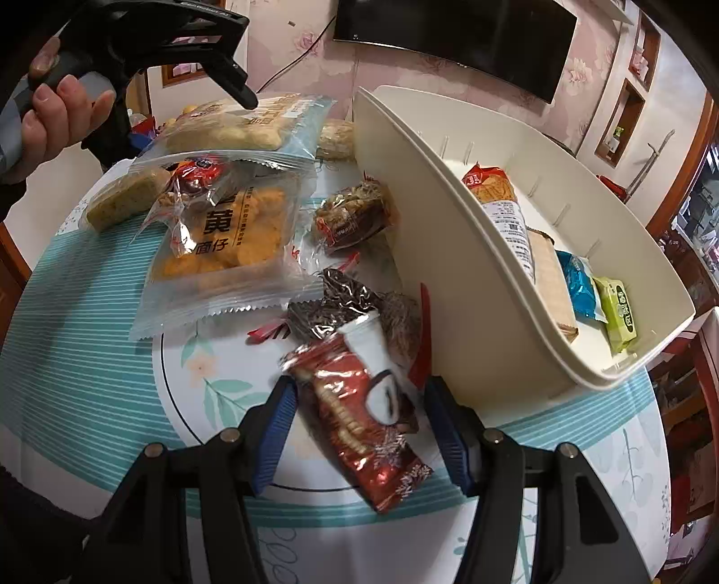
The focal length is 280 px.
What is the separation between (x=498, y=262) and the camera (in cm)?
7.2

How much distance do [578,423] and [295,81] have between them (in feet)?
4.334

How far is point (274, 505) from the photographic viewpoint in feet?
0.308

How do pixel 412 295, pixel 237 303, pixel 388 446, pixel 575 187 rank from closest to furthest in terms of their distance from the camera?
pixel 388 446 < pixel 237 303 < pixel 412 295 < pixel 575 187

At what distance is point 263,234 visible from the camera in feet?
0.445

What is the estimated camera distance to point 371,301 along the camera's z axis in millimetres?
137

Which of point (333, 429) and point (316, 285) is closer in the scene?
point (333, 429)

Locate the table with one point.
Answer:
[81, 342]

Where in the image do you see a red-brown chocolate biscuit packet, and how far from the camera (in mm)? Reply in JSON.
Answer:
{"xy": [364, 418], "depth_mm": 106}

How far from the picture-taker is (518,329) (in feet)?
0.220

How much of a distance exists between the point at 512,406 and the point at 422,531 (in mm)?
73

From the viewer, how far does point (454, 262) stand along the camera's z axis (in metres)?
0.100

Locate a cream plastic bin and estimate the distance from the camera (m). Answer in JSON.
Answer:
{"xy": [454, 279], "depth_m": 0.101}

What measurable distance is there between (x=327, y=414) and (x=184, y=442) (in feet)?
0.244

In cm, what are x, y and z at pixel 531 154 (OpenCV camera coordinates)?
(22.6, -20.4, 26.8)

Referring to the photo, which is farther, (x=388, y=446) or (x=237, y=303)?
(x=237, y=303)

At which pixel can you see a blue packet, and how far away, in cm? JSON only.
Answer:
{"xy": [580, 288], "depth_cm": 17.2}

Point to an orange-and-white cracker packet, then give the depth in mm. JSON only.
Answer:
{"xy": [501, 207], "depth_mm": 136}

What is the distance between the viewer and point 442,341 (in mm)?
118

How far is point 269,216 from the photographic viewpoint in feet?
0.469

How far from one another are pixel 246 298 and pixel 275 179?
3.24 inches

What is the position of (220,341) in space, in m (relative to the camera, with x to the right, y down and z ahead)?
(-0.076, 0.017, 0.136)

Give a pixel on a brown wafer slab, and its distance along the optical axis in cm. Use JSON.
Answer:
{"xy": [551, 279], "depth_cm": 17.5}
